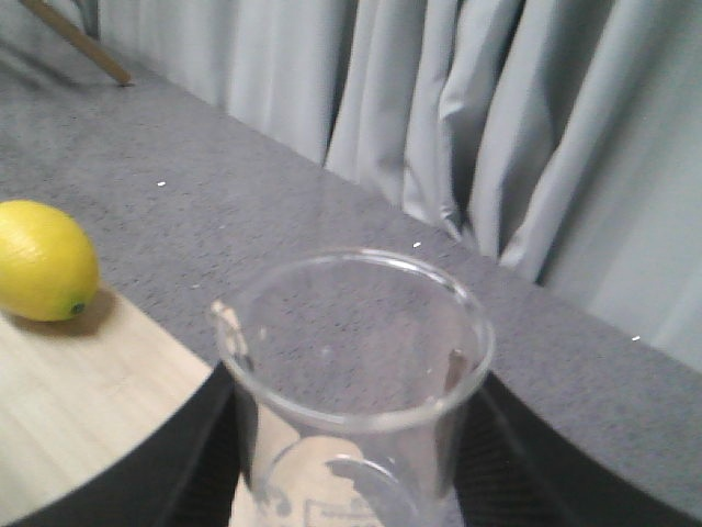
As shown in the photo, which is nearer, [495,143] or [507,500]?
[507,500]

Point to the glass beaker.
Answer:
[351,384]

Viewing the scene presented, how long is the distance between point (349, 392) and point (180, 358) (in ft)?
0.793

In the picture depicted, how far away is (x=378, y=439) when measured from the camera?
8.2 cm

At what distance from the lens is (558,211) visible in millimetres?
495

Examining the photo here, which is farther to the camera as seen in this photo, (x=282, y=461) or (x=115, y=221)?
(x=115, y=221)

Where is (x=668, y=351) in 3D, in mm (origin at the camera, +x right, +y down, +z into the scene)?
(277, 88, 479)

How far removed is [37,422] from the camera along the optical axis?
28.3 cm

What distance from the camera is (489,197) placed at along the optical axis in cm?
52.6

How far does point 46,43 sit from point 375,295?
3.043 feet

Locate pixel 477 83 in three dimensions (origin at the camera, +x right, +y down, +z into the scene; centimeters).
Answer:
(11.1, -15.2, 48.9)

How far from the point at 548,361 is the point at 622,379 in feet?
0.197

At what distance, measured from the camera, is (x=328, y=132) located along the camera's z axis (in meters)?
0.666

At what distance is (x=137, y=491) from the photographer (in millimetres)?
68

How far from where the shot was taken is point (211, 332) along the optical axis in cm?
38.5

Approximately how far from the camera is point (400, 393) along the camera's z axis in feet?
0.400

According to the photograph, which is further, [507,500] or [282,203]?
[282,203]
